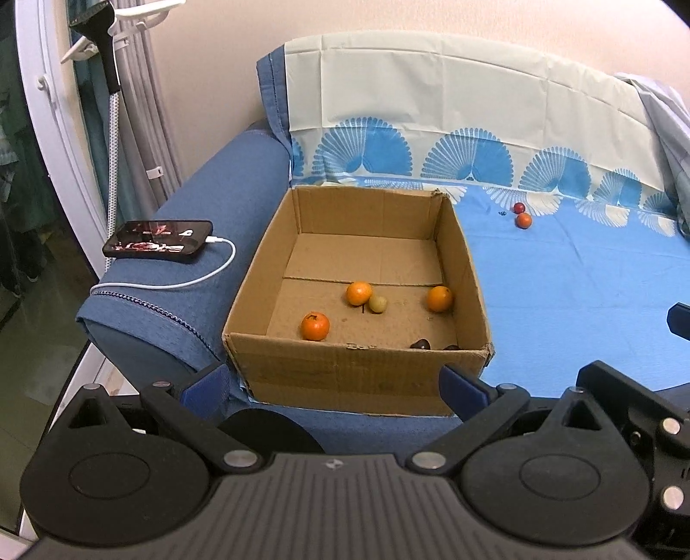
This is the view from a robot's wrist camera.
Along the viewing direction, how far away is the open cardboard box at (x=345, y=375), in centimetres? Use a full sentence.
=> Measured from the camera, the open cardboard box at (x=345, y=375) is 33.6cm away.
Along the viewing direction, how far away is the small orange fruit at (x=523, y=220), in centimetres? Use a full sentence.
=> Measured from the camera, the small orange fruit at (x=523, y=220) is 65.6cm away.
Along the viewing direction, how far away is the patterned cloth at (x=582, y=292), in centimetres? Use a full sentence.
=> Measured from the camera, the patterned cloth at (x=582, y=292) is 50.4cm away.
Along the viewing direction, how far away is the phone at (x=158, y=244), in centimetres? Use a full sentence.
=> Measured from the camera, the phone at (x=158, y=244) is 37.6cm away.
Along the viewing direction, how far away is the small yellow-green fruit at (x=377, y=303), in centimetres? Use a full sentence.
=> Measured from the camera, the small yellow-green fruit at (x=377, y=303) is 46.7cm away.
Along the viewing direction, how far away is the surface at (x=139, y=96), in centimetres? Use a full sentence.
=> Measured from the camera, the surface at (x=139, y=96) is 73.4cm away.
